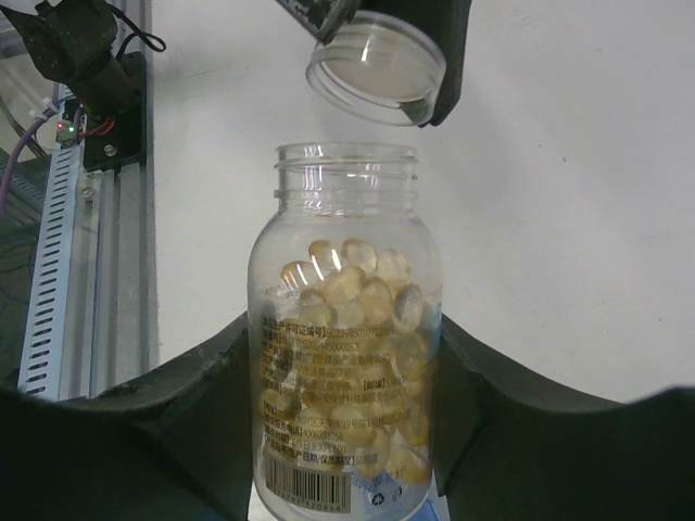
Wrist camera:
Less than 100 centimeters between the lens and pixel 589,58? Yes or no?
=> Yes
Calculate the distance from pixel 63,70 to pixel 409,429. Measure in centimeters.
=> 50 centimeters
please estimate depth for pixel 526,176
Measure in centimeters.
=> 41 centimeters
